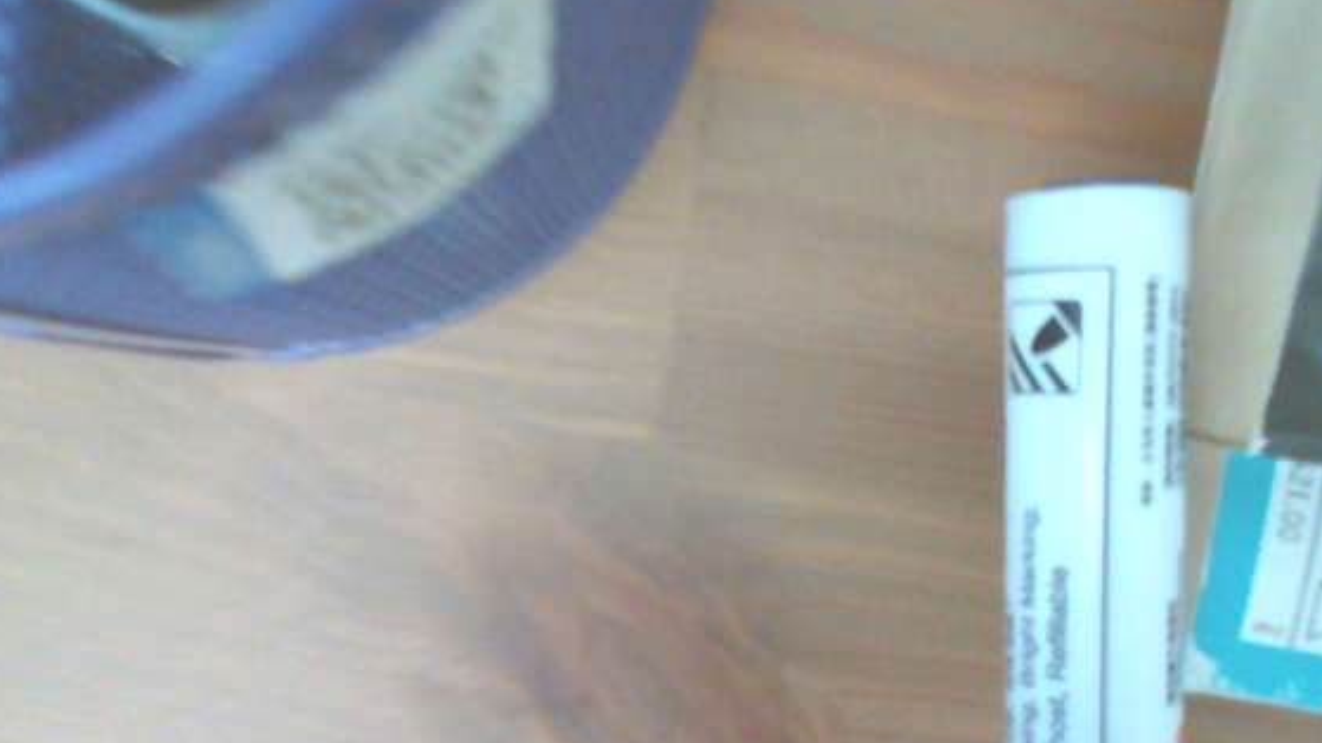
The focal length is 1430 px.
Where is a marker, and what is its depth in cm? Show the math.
Pixel: (1098, 569)
Edge pixels: (1006, 588), (1178, 588)
Span in the image = 1178 - 1006 = 172 px
Actual span ≈ 1.5 cm
Distance from the camera = focal length · actual span / span in the image = 1430 · 1.5 / 172 = 12.5 cm
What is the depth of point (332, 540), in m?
0.180
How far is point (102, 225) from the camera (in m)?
0.082
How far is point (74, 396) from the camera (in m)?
0.176
